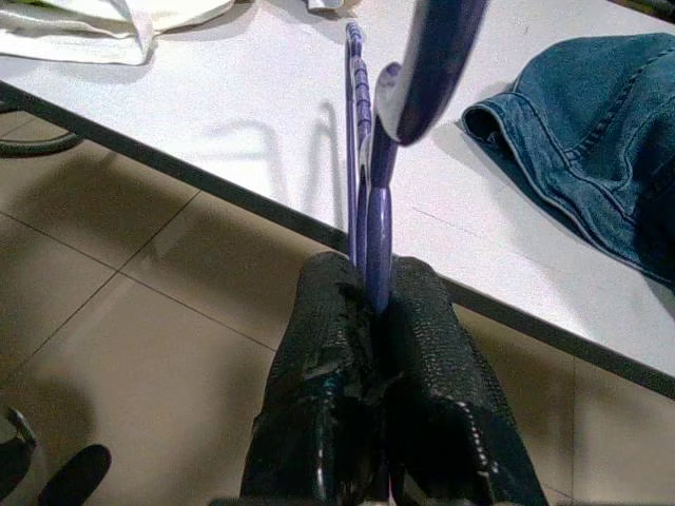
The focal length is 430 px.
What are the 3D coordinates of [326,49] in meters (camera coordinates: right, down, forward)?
(-0.008, -0.164, 0.345)

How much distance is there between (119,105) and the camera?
0.253m

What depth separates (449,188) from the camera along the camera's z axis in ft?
0.865

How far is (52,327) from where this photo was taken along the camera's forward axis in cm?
83.3

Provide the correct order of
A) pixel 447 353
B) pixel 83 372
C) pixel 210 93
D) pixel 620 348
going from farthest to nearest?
pixel 83 372 > pixel 210 93 > pixel 620 348 > pixel 447 353

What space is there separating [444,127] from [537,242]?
11.2 centimetres

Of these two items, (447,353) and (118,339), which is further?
(118,339)

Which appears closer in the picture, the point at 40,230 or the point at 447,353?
the point at 447,353

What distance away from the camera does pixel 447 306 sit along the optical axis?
72mm

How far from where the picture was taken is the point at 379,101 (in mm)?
61

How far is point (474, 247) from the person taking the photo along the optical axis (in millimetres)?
236

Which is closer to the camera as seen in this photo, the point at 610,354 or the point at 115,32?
the point at 610,354

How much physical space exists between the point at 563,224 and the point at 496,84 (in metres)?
0.166

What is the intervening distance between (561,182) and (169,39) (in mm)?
290

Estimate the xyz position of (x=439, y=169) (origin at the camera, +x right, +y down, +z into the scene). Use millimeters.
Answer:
(67, -52, 274)

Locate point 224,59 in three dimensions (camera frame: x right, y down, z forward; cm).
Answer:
(-8.1, -13.7, 30.5)

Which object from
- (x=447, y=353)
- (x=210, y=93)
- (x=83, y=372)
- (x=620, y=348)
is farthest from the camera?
(x=83, y=372)

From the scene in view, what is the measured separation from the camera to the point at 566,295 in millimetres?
227

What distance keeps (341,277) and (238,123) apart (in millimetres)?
215

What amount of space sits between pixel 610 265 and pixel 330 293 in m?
0.243

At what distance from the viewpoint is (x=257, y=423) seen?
6.1cm

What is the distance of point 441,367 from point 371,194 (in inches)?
1.24

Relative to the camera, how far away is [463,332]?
69mm
